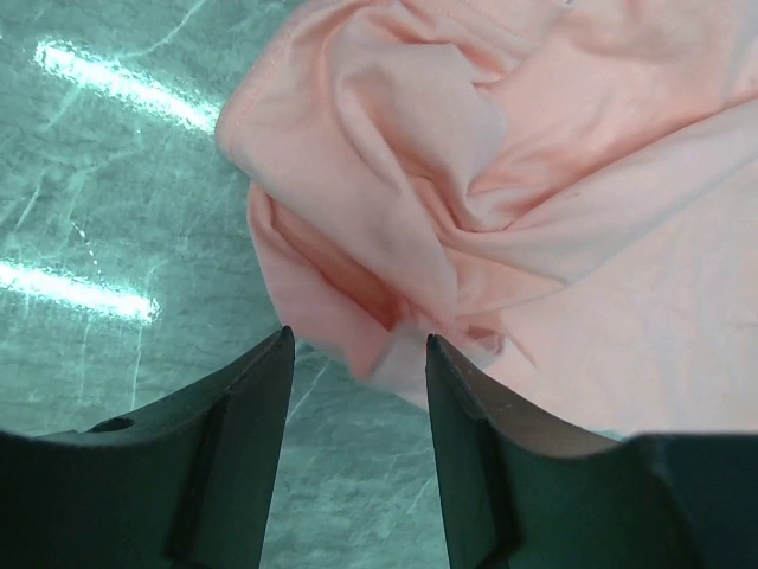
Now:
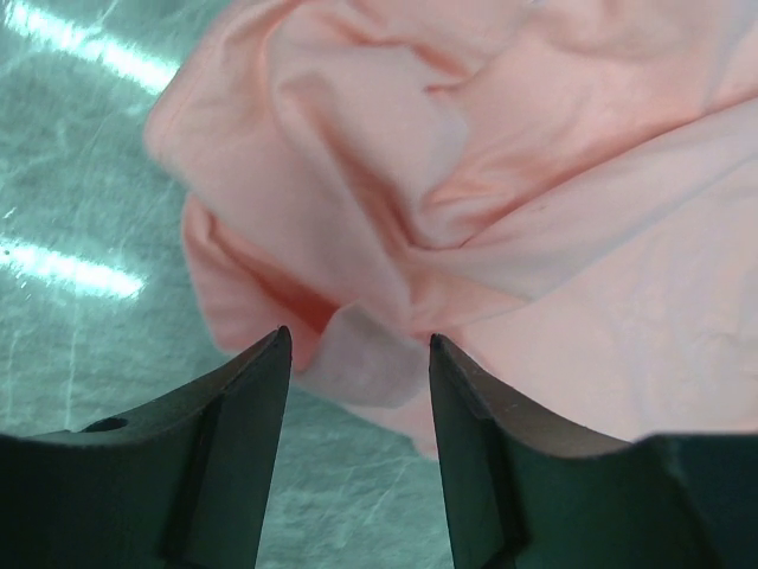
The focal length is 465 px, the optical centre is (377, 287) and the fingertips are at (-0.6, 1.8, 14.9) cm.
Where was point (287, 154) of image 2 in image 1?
[343, 146]
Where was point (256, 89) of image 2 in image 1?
[317, 86]
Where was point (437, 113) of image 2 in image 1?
[482, 104]
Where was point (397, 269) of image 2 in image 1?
[444, 254]
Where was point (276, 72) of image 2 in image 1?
[340, 68]
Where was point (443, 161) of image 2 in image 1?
[485, 152]
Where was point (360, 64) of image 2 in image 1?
[415, 60]
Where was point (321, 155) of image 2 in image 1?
[377, 145]
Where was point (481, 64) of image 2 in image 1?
[517, 62]
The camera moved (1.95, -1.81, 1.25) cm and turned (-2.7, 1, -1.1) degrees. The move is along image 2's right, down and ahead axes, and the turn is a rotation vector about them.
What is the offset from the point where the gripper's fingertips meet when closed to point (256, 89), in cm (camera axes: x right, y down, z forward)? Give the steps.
In image 1: (317, 86)
Lens distortion: small
Without the rotation = (317, 86) rotated by (2.7, -1, 1.1) degrees = (311, 58)
Parallax in x = 311 - 256 = 55 px
Pixels from centre = 311 - 377 = -66 px
Depth = (focal length * move right - pixels from centre * move ahead) / parallax = (465 * 1.95 - (-66) * 1.25) / 55 = (906.75 - (-82.5)) / 55 = 989.25 / 55 = 18.0 cm
Right of the camera = (x - centre x) * depth / focal length = (256 - 377) * 18.0 / 465 = -4.7 cm
Down from the camera = (y - centre y) * depth / focal length = (89 - 287) * 18.0 / 465 = -7.7 cm
From the fingertips = (right, down, depth) - fingertips = (-4.7, -7.7, 18.0) - (-0.6, 1.8, 14.9) = (-4.1, -9.5, 3.1) cm
If I closed now, would that point be between the fingertips? no
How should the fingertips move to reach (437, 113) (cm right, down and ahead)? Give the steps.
In image 1: (482, 104)
Lens distortion: small
Without the rotation = (482, 104) rotated by (2.7, -1, 1.1) degrees = (479, 81)
Parallax in x = 479 - 437 = 42 px
Pixels from centre = 479 - 377 = 102 px
Depth = (focal length * move right - pixels from centre * move ahead) / parallax = (465 * 1.95 - 102 * 1.25) / 42 = (906.75 - 127.5) / 42 = 779.25 / 42 = 18.6 cm
Right of the camera = (x - centre x) * depth / focal length = (437 - 377) * 18.6 / 465 = 2.4 cm
Down from the camera = (y - centre y) * depth / focal length = (113 - 287) * 18.6 / 465 = -7.0 cm
From the fingertips = (right, down, depth) - fingertips = (2.4, -7.0, 18.6) - (-0.6, 1.8, 14.9) = (3.0, -8.8, 3.7) cm
If I closed now, would that point be between the fingertips? no
